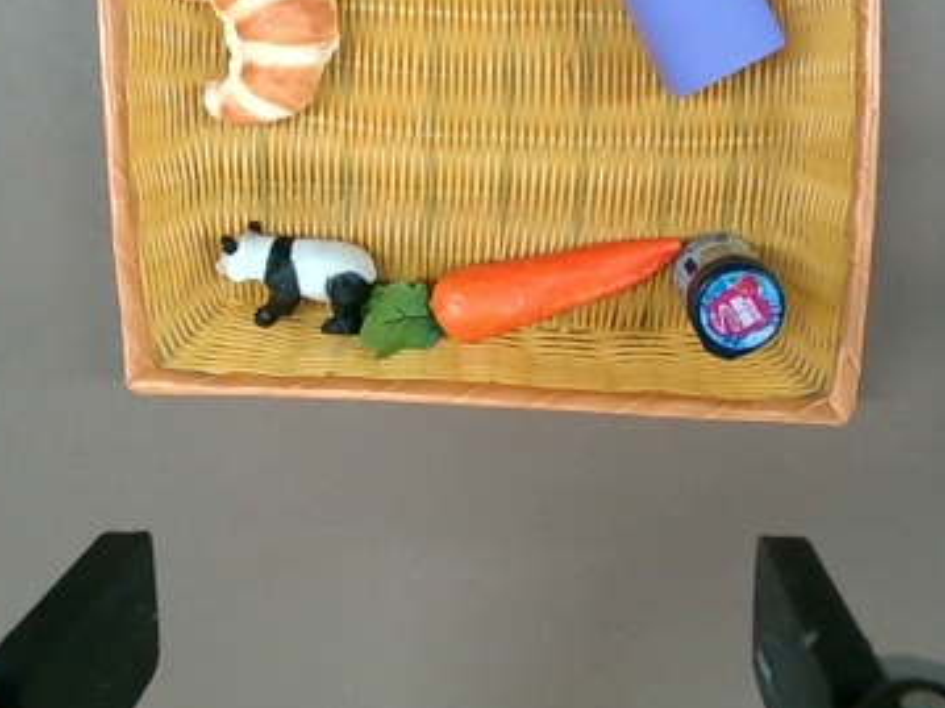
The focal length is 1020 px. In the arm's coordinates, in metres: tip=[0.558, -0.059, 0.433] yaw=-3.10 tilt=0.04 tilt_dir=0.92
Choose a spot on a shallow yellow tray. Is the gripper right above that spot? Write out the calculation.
Shallow yellow tray: at (490, 119)
Going straight down, the gripper lands at: (521, 230)
Gap right in the image ≈ -0.015 m
Gap up in the image ≈ 0.065 m
Image right, in the arm's axes = (cos(yaw), sin(yaw)) = (cos(-3.10), sin(-3.10)) = (-0.999, -0.042)
Image up, in the arm's axes = (-sin(yaw), cos(yaw)) = (0.042, -0.999)
Move = gap right · image right + gap up · image up = -0.015 · (-0.999, -0.042) + 0.065 · (0.042, -0.999) = (0.018, -0.064) m
Goal = tip + move = (0.558, -0.059) + (0.018, -0.064) = (0.576, -0.123) m
Distance to move = √(0.018² + (-0.064)²) = 0.066 m
Lined up (within 0.02 m)? 0.066 ≥ 0.02, so no
